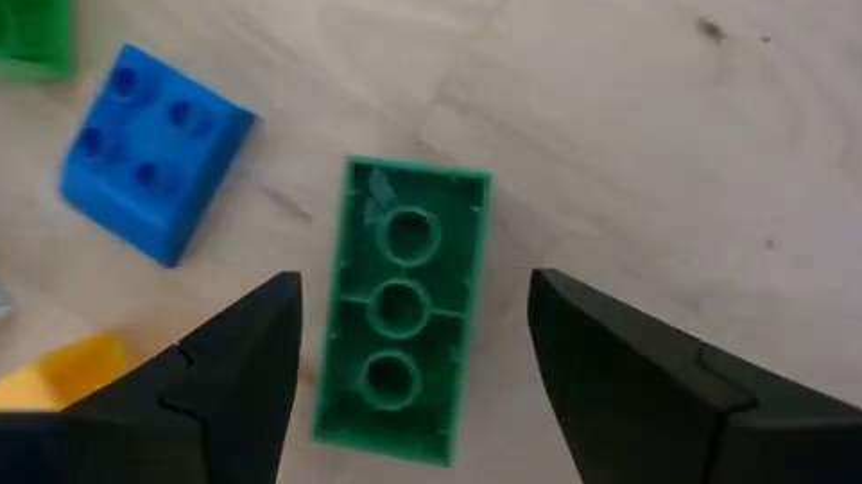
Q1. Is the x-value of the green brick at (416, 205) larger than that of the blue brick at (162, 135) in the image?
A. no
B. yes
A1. B. yes

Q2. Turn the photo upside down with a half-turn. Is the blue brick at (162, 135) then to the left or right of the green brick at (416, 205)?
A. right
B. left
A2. A. right

